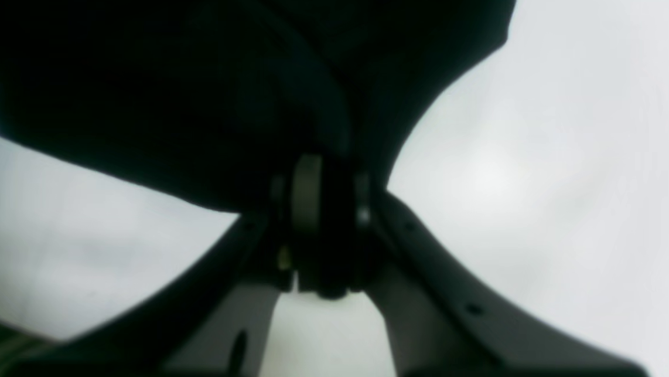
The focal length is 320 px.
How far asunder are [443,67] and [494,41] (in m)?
0.03

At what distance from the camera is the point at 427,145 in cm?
17.6

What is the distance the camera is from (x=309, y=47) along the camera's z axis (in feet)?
0.48

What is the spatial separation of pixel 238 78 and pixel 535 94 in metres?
0.15

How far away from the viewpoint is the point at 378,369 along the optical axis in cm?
18.7

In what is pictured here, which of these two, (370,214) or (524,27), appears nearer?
(370,214)

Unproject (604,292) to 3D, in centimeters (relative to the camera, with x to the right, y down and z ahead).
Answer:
(14.8, 5.7, 17.5)

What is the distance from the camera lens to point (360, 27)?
0.15 meters

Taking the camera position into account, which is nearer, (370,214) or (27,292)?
(370,214)

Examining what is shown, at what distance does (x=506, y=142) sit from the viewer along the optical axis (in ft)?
0.57

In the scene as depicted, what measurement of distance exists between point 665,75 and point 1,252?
39.8 centimetres

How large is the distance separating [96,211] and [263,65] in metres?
0.14

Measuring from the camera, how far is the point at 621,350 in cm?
17.6

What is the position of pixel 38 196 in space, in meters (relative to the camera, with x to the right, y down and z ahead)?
(-0.182, 0.005, 0.194)

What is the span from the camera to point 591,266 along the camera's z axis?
0.17m

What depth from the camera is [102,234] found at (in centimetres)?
19.2

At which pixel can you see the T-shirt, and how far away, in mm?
[190, 89], 157 mm
